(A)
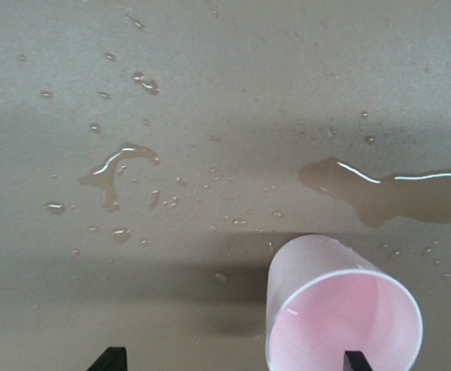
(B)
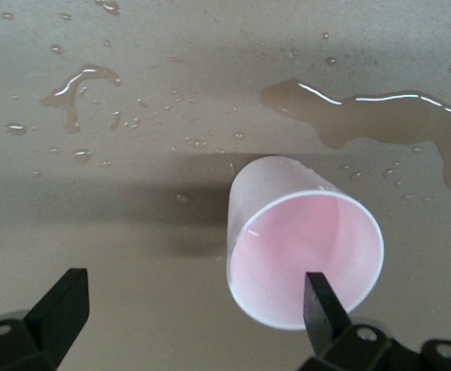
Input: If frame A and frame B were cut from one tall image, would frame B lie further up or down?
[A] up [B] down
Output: B
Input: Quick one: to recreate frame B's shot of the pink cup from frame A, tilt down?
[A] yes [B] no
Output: A
